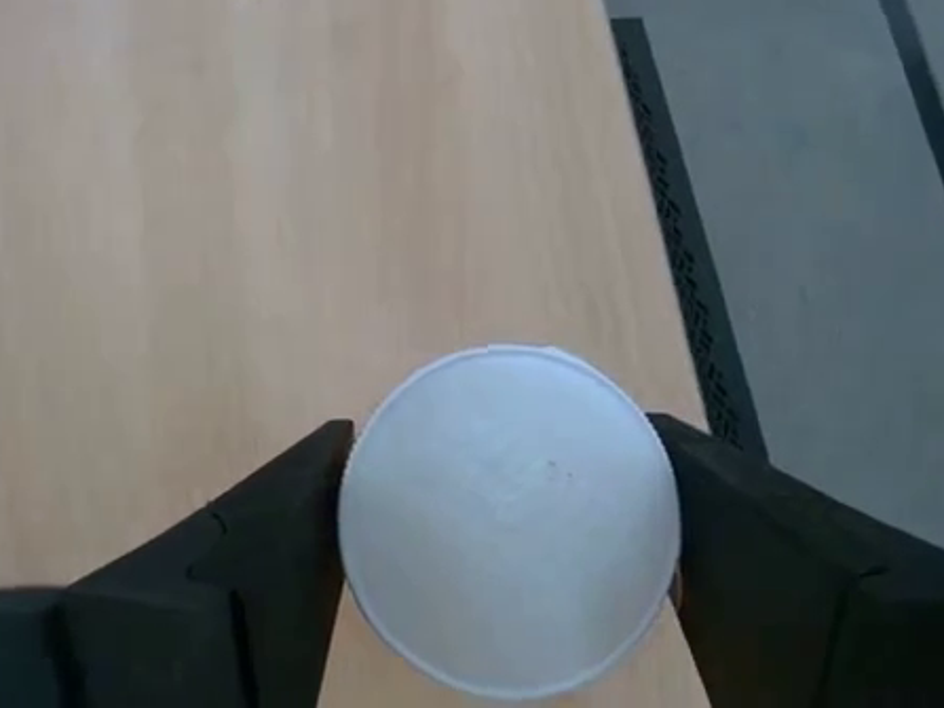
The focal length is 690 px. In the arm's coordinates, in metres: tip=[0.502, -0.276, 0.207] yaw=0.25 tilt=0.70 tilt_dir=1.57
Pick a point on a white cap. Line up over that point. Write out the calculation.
White cap: pixel (510, 523)
Where the gripper would land: (498, 449)
Gap right in the picture ≈ -0.004 m
Gap up in the picture ≈ -0.012 m
Picture right, in the arm's axes = (cos(yaw), sin(yaw)) = (cos(0.25), sin(0.25)) = (0.969, 0.247)
Picture up, in the arm's axes = (-sin(yaw), cos(yaw)) = (-0.247, 0.969)
Move = gap right × picture right + gap up × picture up = -0.004 × (0.969, 0.247) + (-0.012) × (-0.247, 0.969) = (-0.001, -0.013) m
Goal = tip + move = (0.502, -0.276) + (-0.001, -0.013) = (0.501, -0.289) m
Length of the move = √((-0.001)² + (-0.013)²) = 0.013 m
Lined up already (within 0.02 m)? 0.013 < 0.02, so yes
